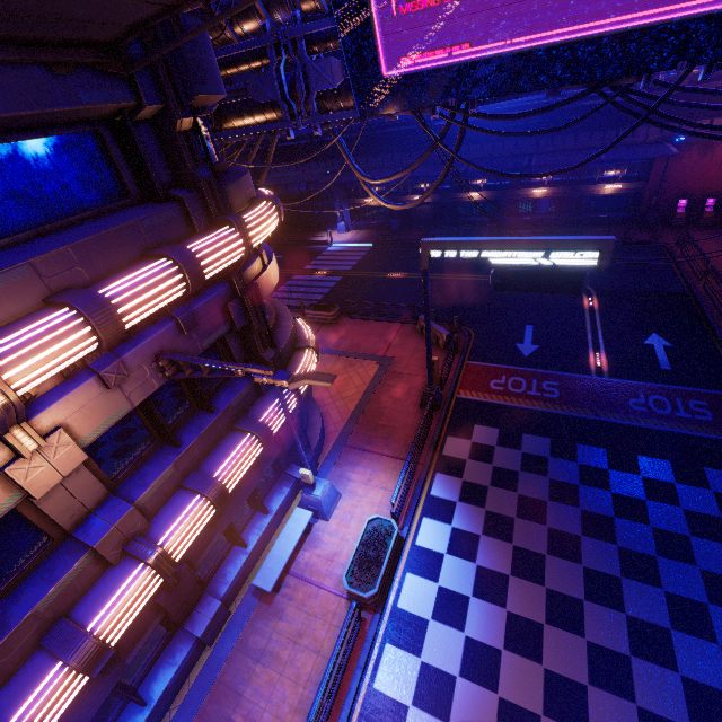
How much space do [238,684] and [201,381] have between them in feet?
25.0

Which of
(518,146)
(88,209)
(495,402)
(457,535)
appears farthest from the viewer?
(518,146)

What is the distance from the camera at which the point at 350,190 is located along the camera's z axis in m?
35.9

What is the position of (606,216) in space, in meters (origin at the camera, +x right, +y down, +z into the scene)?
(19.67, -11.62, 28.94)

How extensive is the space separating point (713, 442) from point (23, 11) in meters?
19.5

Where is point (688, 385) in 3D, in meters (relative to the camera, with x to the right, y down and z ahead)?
(13.45, 1.00, 14.82)

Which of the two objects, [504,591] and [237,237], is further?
[504,591]

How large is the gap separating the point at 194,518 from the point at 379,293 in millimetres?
20298

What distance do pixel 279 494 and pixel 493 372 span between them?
1106cm

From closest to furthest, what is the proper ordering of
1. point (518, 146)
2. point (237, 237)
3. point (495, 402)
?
point (237, 237), point (495, 402), point (518, 146)

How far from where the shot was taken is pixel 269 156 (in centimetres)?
1402

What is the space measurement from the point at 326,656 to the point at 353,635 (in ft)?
2.63

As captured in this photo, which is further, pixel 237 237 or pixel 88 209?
pixel 237 237

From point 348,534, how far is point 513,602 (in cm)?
503

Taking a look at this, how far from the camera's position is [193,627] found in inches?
371

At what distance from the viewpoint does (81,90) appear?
5625mm

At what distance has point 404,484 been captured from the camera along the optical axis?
1223 centimetres

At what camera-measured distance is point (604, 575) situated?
9.88m

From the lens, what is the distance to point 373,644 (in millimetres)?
9414

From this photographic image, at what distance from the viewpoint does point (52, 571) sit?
6309mm

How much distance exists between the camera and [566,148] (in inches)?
1075

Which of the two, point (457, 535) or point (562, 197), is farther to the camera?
point (562, 197)

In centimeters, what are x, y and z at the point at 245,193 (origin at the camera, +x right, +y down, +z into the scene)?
(-297, -430, 927)
